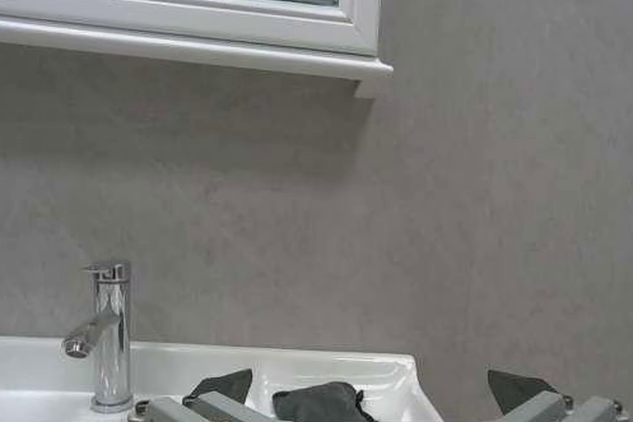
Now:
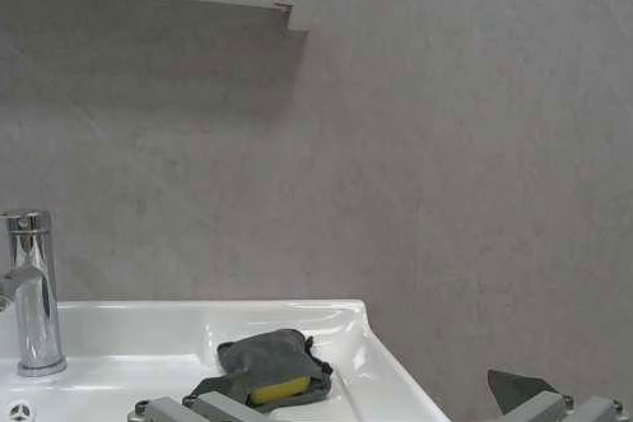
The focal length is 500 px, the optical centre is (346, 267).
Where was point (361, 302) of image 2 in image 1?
[411, 358]
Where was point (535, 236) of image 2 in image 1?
[589, 300]
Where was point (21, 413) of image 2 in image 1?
out of view
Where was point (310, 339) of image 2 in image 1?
[360, 393]
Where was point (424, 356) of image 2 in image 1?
[471, 414]
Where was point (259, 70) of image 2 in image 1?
[326, 135]
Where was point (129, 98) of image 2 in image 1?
[206, 158]
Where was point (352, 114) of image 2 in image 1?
[411, 177]
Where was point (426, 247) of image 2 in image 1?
[477, 307]
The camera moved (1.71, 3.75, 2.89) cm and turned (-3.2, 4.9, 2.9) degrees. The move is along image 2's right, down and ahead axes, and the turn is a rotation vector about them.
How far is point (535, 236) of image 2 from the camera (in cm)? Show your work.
In image 1: (589, 300)
Lens distortion: small
Corrected for the turn = (589, 300) rotated by (3.2, -4.9, -2.9) degrees = (538, 261)
Disparity in y = 261 − 236 = 25 px
Pixels from centre = 261 − 267 = -6 px
Depth = (focal length × move down − pixels from centre × move ahead) ÷ disparity = (500 × 3.75 − (-6) × 2.89) ÷ 25 = (1875 − (-17.34)) ÷ 25 = 1892.34 ÷ 25 = 75.7 cm
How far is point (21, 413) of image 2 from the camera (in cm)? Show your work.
In image 1: out of view, so can't triangulate
Depth ≈ 53.2 cm
